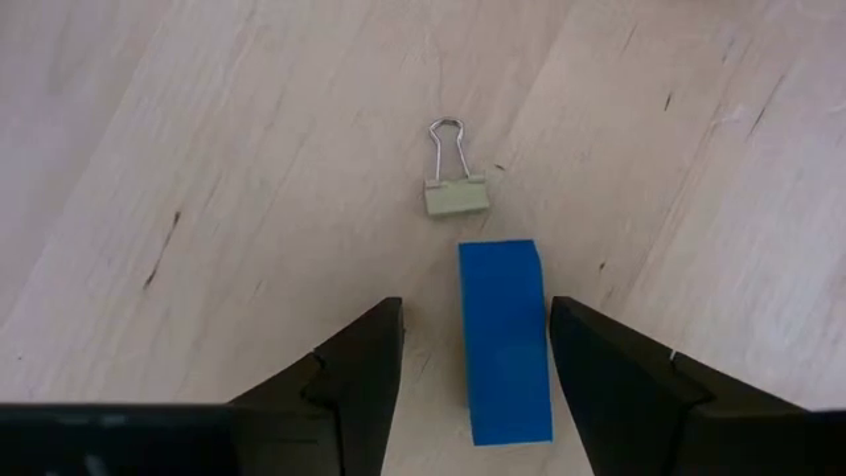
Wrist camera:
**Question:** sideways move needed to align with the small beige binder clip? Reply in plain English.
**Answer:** 3 millimetres to the left, roughly.

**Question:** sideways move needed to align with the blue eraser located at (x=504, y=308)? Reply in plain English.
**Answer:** 8 millimetres to the right, roughly.

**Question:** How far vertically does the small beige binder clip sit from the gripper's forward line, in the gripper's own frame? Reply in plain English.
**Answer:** Move 29 millimetres up.

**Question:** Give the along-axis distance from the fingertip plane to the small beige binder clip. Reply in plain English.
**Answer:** 7 millimetres more.

